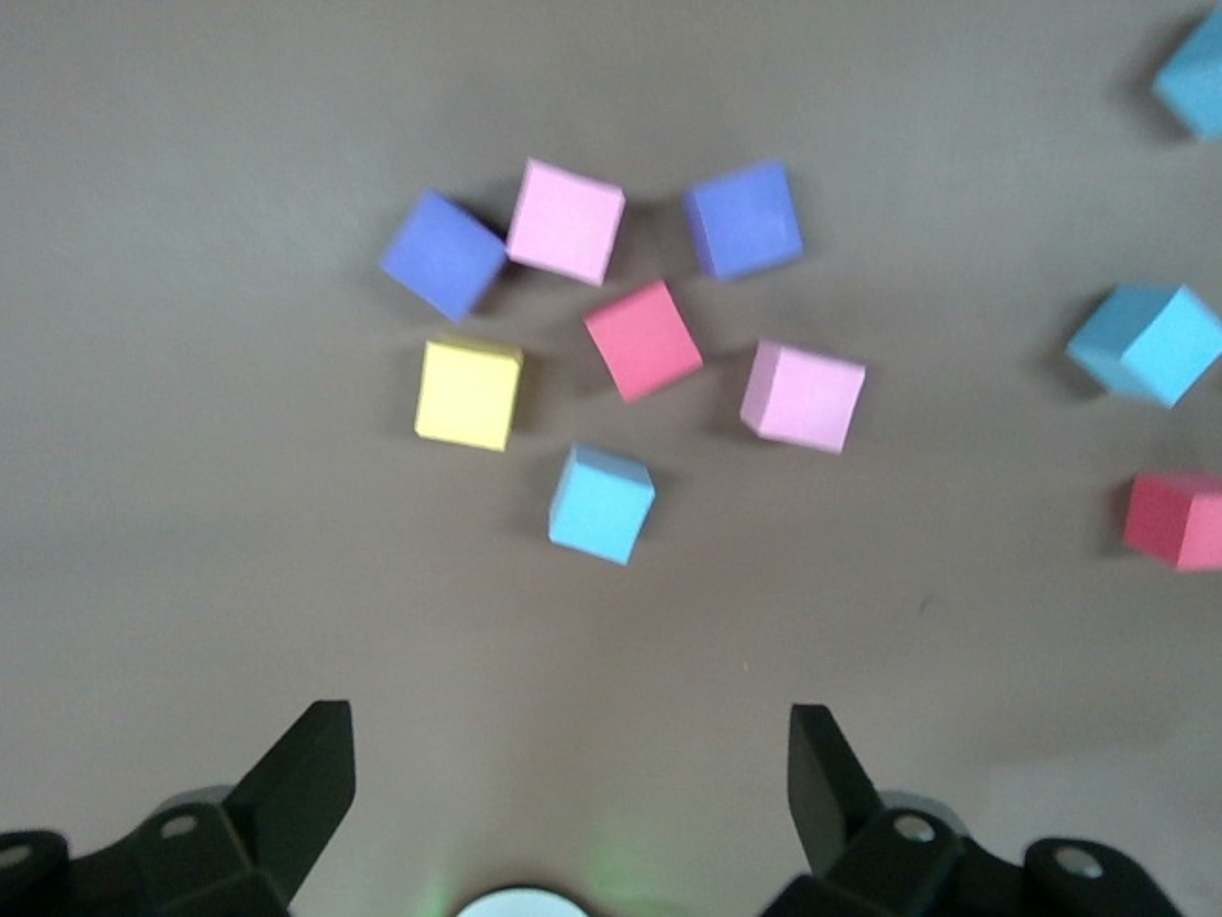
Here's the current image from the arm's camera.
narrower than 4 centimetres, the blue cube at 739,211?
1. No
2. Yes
1
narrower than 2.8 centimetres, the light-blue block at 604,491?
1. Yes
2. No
2
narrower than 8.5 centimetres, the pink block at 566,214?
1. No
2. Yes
2
